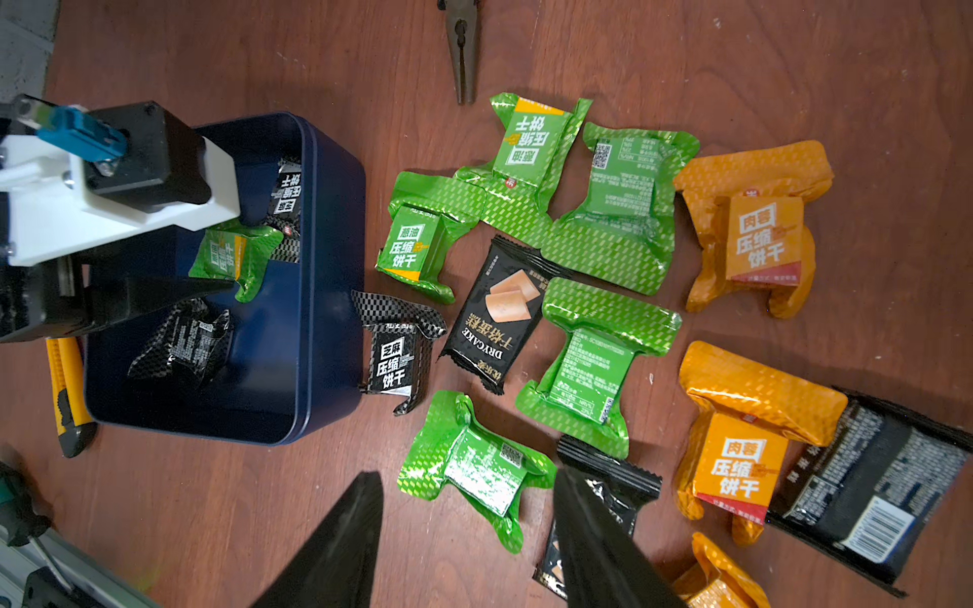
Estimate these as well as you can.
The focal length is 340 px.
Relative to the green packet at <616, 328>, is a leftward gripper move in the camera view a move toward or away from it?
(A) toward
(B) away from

(B)

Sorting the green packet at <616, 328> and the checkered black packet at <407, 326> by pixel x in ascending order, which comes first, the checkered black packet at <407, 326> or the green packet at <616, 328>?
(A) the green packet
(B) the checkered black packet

(B)

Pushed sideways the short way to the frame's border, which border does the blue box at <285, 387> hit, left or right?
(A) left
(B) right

(A)

